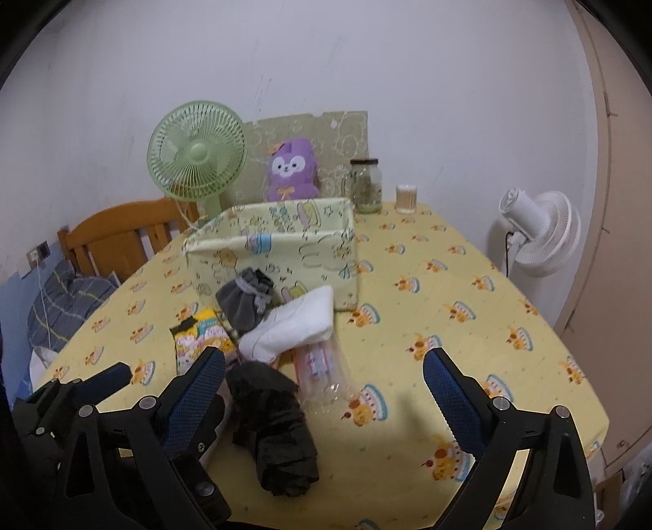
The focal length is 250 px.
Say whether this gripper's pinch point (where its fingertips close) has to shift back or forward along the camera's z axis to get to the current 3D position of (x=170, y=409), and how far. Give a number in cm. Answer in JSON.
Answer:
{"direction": "back", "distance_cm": 6.7}

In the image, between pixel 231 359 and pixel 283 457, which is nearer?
pixel 283 457

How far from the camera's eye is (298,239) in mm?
242

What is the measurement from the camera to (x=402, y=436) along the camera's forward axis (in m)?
0.154

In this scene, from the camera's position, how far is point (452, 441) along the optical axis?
0.140m

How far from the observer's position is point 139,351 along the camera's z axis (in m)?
0.241

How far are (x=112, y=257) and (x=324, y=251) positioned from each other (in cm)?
108.6

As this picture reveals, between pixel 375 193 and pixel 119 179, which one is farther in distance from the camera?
pixel 119 179

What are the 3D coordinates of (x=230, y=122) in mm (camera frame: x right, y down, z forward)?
(-194, -322, 419)

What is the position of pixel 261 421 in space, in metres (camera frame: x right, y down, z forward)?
(-0.043, 0.096, 0.147)

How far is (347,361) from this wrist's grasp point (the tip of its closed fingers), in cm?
10.6

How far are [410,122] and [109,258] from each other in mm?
1275

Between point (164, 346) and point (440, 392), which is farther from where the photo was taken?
point (164, 346)

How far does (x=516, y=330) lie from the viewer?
0.735 ft

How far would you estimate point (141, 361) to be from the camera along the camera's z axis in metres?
0.227

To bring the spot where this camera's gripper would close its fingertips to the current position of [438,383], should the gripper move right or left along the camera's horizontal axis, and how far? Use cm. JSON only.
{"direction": "right", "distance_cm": 4.8}

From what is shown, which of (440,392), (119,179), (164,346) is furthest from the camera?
(119,179)

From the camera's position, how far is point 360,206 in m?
0.625

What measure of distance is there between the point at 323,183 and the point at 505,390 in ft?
2.229

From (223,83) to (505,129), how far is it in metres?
0.908

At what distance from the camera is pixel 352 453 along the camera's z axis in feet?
0.480

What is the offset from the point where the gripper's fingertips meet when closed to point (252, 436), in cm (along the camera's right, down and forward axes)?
(-4.8, 6.7, 0.8)

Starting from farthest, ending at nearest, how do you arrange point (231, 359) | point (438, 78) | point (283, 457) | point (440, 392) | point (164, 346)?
point (438, 78)
point (164, 346)
point (231, 359)
point (283, 457)
point (440, 392)

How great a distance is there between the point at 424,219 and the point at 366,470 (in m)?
0.560

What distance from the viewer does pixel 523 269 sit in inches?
23.18

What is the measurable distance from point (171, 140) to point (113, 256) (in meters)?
0.767

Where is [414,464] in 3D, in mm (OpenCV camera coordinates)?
(62, 129, 131)
